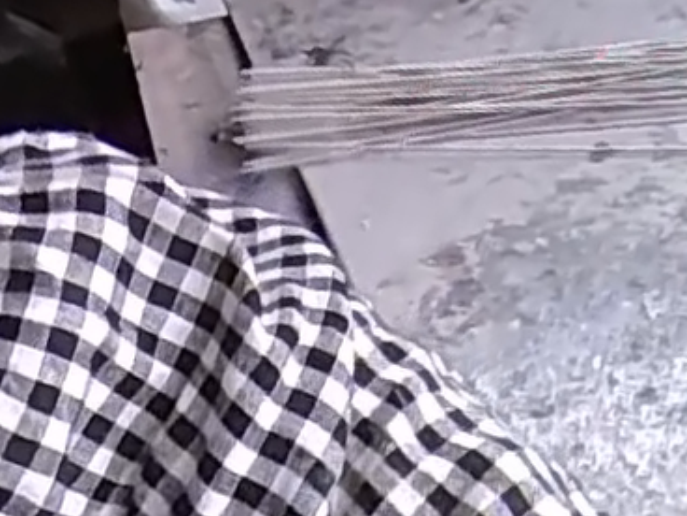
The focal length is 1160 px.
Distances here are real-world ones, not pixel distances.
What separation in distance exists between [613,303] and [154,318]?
1.025 ft

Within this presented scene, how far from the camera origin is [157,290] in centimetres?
23.6

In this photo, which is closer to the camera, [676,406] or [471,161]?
[676,406]

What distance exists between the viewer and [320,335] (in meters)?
0.238

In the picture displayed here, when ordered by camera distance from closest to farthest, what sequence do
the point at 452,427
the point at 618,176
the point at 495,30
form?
the point at 452,427, the point at 618,176, the point at 495,30

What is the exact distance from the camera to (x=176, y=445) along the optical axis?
0.233 m

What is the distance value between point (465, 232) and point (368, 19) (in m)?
0.194

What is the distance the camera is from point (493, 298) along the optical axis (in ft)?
1.694

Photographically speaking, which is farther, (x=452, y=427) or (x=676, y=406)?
(x=676, y=406)

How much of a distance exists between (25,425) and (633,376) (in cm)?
31.9

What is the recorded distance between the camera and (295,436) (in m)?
0.227

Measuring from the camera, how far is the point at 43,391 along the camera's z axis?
0.690 ft

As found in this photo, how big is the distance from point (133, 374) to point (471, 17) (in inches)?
19.75

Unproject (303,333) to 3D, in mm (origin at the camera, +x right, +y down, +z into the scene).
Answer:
(-8, 15, 236)

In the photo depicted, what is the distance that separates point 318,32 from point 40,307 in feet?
1.655

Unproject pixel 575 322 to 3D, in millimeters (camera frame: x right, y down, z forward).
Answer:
(100, 28, 499)

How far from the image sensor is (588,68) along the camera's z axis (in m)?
0.620

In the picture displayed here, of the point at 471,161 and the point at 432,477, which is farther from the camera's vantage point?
the point at 471,161

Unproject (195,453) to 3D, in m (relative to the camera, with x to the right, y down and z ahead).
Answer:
(-0.029, 0.038, 0.229)

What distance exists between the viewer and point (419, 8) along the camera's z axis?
0.701m

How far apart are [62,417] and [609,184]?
40.1 centimetres

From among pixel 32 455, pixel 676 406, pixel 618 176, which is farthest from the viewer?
pixel 618 176

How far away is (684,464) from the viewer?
439mm
